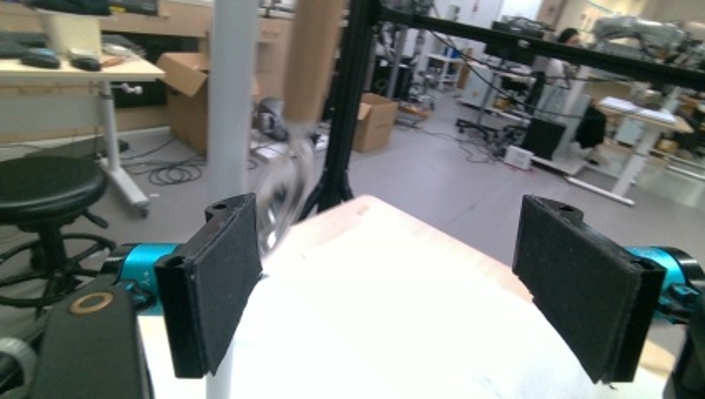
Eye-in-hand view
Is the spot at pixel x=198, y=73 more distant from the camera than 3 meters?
No.
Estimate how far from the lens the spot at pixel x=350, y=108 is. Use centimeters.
140.4 centimeters.
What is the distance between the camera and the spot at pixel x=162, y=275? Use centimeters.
6.5 centimeters.
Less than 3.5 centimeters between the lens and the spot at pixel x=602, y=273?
No.
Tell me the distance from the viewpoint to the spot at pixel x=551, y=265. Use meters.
0.089 meters.
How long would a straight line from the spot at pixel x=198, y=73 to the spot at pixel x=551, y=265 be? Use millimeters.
2170 millimeters.
